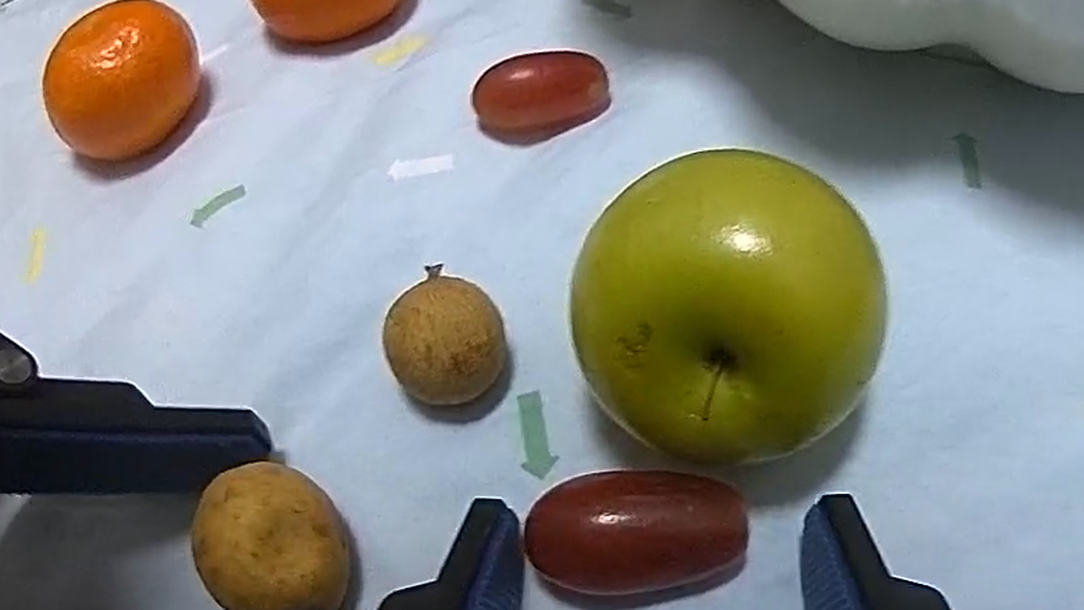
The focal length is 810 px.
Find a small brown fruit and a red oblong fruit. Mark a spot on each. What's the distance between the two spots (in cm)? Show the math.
Small brown fruit: pixel (446, 342), depth ≈ 12.7 cm
Red oblong fruit: pixel (636, 533), depth ≈ 11.2 cm
Difference across the image ≈ 4.1 cm
Depth difference = 12.7 − 11.2 = 1.5 cm
Distance = √(difference across the image² + depth difference²) = √(4.1² + 1.5²) = 4.4 cm
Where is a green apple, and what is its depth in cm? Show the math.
Location: (725, 307)
Edge pixels: (568, 306), (888, 306)
Apparent size = 888 − 568 = 320 px
True size ≈ 4.5 cm
Depth = focal length × true size / apparent size = 810 × 4.5 / 320 = 11.4 cm
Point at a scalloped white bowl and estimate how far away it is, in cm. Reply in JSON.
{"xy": [1040, 20], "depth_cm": 13.0}
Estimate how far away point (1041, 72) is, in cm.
15.1
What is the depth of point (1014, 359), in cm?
14.1
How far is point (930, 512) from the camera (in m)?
0.125
